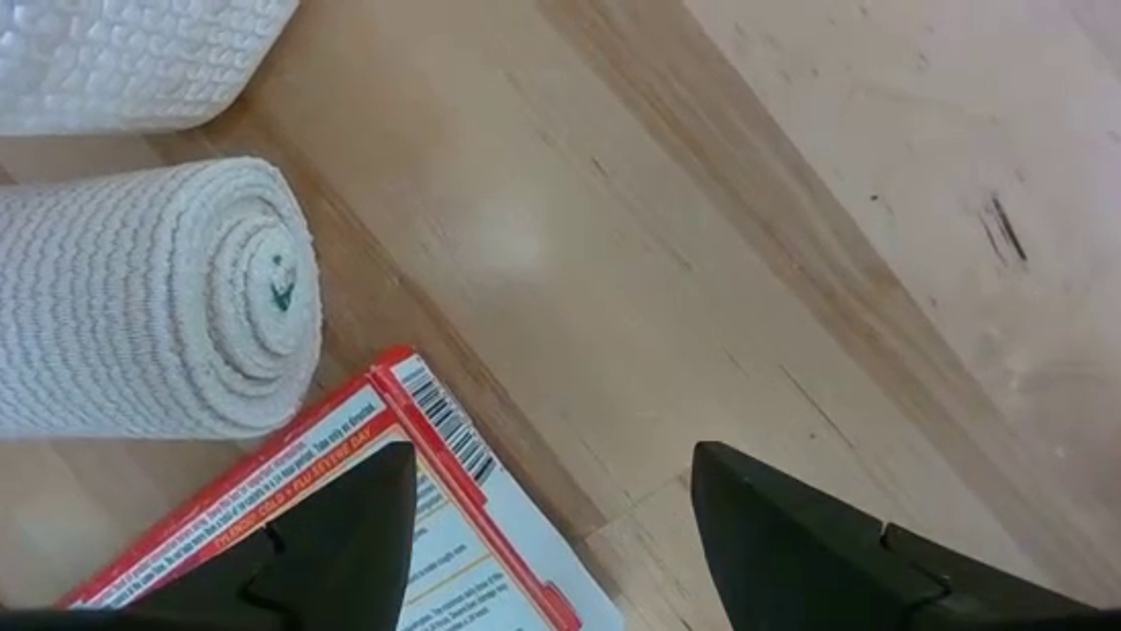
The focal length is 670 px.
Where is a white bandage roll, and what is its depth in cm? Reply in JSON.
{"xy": [90, 307], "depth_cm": 10.4}
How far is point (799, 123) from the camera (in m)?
0.120
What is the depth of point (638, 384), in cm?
13.7
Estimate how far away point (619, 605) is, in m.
0.149
